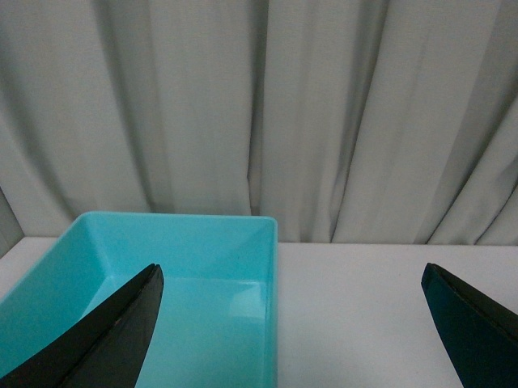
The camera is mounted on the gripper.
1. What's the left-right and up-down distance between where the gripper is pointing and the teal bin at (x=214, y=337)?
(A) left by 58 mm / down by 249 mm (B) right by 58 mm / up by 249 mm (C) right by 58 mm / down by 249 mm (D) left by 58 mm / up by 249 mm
A
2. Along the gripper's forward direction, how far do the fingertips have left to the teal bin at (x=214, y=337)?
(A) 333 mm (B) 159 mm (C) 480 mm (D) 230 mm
B
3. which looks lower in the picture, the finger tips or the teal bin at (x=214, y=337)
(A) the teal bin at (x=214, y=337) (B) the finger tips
A
